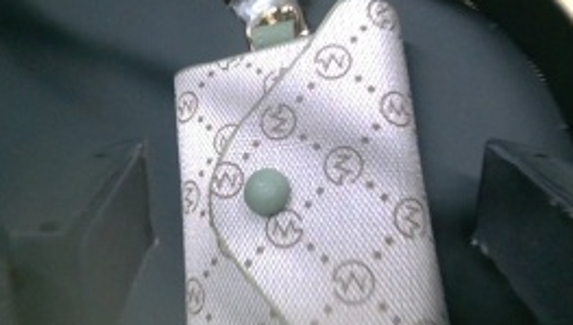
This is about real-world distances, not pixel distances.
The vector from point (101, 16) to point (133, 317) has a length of 10.4 cm.
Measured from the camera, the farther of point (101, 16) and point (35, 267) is point (101, 16).
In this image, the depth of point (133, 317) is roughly 14.2 cm.
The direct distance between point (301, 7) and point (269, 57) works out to 3.4 cm.
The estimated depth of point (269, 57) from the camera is 11.5 cm.
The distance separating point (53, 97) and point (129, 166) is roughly 9.8 cm.
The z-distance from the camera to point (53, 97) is 16.7 cm.
